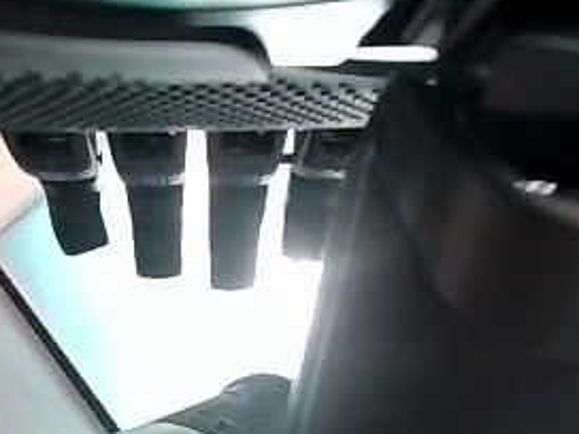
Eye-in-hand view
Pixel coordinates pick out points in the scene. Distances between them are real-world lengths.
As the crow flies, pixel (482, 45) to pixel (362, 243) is 18 mm.
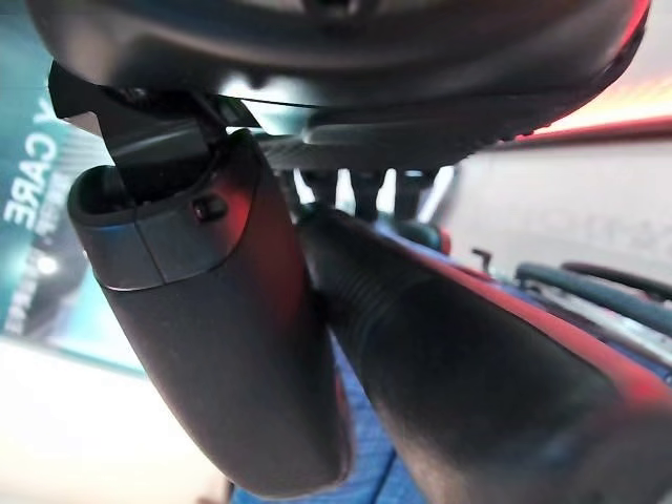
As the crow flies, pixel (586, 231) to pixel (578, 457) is 938 mm.
